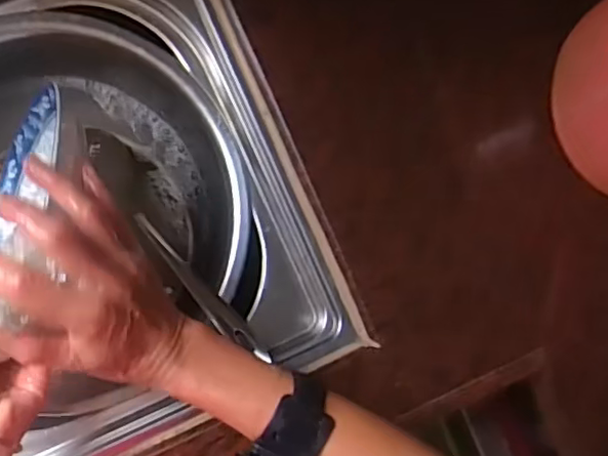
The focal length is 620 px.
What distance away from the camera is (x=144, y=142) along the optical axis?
0.577 meters

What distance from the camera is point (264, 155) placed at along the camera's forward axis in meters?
0.531

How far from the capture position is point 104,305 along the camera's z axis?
1.089 feet

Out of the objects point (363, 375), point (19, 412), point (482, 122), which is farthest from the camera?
point (482, 122)

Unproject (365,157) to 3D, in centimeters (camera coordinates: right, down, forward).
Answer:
(4.7, -5.6, 54.3)

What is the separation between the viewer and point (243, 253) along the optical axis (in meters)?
0.529

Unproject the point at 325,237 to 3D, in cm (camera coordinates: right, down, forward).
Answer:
(1.6, 0.9, 52.6)

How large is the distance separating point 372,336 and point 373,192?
12.1cm

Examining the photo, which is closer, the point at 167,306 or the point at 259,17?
the point at 167,306

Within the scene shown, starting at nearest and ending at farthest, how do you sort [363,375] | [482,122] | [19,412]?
1. [19,412]
2. [363,375]
3. [482,122]

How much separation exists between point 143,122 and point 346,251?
22.5cm

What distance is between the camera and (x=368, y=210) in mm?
541

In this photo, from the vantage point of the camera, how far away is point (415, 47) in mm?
562

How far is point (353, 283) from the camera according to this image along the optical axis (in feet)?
1.724

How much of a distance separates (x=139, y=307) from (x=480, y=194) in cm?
32.7

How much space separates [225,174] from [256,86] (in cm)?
7.5

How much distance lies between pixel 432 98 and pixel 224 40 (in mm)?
178

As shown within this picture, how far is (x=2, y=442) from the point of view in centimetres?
34.7

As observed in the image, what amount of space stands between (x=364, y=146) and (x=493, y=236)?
13.7 cm

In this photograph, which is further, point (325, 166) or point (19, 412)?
point (325, 166)

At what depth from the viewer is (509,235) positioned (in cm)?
57.2

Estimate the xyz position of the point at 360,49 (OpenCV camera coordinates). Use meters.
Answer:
(0.042, -0.142, 0.549)
